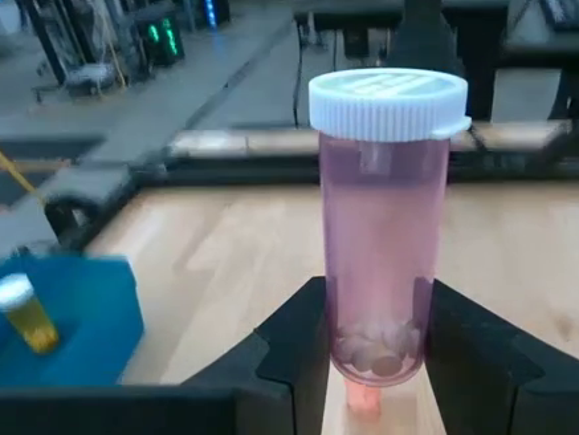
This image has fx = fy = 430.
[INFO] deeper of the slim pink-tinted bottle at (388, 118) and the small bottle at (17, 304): The small bottle
